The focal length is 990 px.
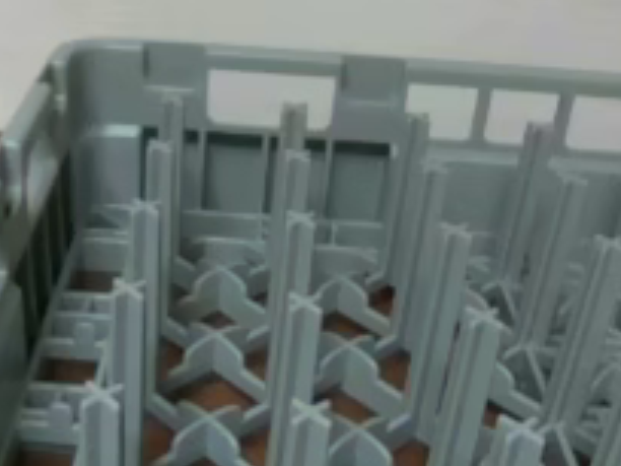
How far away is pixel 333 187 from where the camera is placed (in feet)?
1.668

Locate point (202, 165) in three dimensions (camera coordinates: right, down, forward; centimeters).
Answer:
(-5.5, -3.3, 49.4)

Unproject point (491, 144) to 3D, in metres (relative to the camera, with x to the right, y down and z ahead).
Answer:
(0.087, -0.042, 0.499)

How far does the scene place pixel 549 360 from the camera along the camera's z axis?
0.423 meters

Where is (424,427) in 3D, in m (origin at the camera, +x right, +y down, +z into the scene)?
(0.042, 0.074, 0.377)

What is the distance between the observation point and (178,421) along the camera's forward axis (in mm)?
359

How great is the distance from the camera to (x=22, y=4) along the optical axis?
567mm

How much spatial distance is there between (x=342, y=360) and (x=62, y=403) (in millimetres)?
114

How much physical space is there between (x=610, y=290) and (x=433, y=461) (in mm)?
88

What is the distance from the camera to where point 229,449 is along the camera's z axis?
341 millimetres

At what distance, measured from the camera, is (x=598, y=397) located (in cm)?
39.2

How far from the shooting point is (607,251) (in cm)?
34.8

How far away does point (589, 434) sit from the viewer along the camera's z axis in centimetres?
37.9

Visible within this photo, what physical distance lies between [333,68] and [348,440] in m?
0.197

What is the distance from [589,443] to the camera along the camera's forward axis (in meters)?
0.377

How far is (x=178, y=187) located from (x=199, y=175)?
0.98 inches

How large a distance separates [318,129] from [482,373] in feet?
0.721
